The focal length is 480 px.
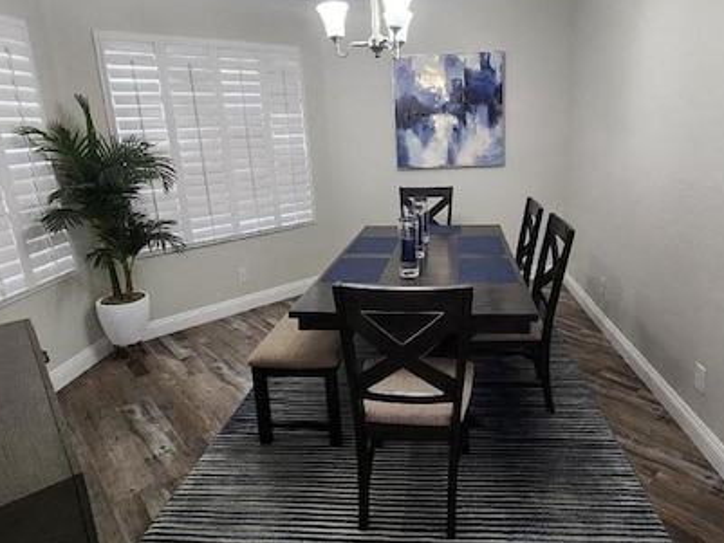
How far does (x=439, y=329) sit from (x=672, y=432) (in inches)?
60.4

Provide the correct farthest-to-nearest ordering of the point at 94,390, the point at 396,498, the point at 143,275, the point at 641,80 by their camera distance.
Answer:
the point at 143,275, the point at 94,390, the point at 641,80, the point at 396,498

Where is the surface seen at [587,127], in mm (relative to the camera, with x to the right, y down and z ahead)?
(1799, -1148, 3545)

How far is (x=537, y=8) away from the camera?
3.84 meters

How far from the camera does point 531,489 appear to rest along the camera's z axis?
200cm

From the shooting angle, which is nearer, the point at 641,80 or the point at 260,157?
the point at 641,80

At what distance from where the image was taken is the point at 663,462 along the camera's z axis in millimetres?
2073

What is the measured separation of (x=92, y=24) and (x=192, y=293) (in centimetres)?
197

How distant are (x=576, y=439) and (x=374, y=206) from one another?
9.28 feet

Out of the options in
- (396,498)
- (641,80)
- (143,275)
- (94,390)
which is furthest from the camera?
(143,275)

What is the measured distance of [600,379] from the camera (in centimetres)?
274

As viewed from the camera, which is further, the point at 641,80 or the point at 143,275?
the point at 143,275

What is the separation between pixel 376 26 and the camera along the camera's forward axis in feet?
7.68

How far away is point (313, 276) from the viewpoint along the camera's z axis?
182 inches

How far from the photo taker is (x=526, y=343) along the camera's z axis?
232 centimetres

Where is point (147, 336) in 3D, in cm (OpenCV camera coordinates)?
(-156, 46, 372)

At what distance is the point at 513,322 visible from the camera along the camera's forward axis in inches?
73.4

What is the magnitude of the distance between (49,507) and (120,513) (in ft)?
3.66

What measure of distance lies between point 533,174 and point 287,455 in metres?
3.21

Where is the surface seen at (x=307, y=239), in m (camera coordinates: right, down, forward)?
(-0.48, -0.32, 4.50)

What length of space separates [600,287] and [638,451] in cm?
154

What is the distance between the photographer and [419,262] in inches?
102

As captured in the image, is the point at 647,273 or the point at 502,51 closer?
the point at 647,273
